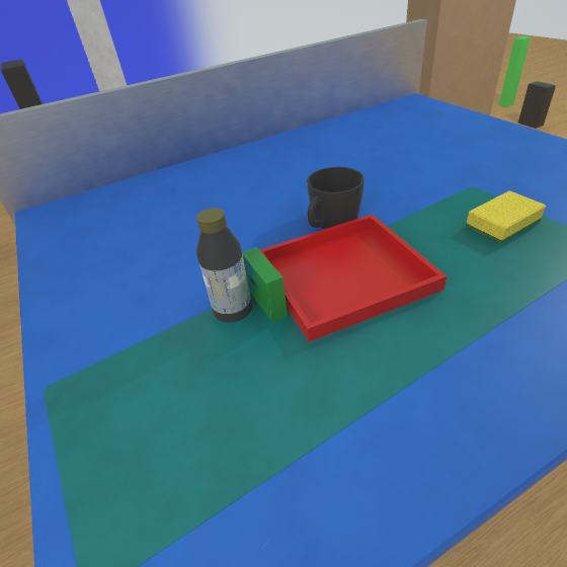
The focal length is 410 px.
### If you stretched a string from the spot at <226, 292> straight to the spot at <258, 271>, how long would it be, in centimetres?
4 cm

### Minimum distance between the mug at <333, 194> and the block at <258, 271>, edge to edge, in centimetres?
12 cm

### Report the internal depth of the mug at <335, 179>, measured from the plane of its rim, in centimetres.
7 cm

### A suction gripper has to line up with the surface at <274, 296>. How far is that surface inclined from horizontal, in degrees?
90 degrees

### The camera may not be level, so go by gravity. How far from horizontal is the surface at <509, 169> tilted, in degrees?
0 degrees

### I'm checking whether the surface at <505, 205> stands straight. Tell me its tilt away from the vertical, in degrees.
90 degrees

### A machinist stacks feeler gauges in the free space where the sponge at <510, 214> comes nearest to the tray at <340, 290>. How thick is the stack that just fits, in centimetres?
12 cm

